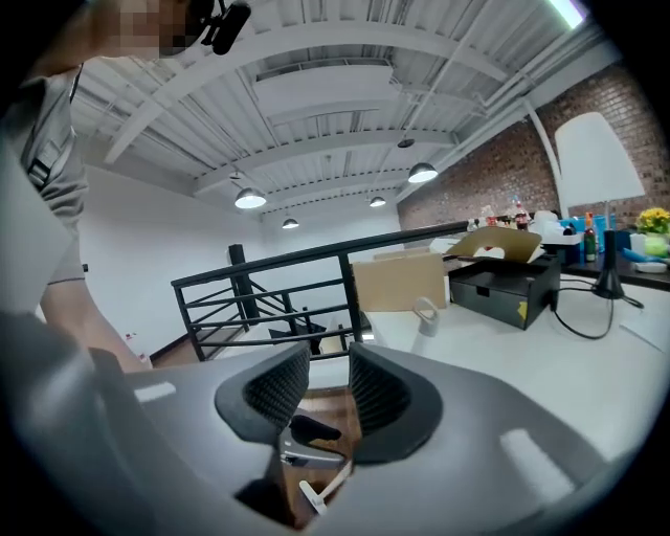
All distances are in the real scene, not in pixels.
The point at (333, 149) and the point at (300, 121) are 72 cm apart.
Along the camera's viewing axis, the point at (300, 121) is 197 cm out.
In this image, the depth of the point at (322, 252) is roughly 98 cm.
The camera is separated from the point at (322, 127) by 218 cm.
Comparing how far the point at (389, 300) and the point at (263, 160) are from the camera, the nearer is the point at (389, 300).
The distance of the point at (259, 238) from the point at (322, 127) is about 459 cm.
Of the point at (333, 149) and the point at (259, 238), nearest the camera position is the point at (333, 149).
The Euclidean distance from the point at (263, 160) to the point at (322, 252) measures 261 cm.
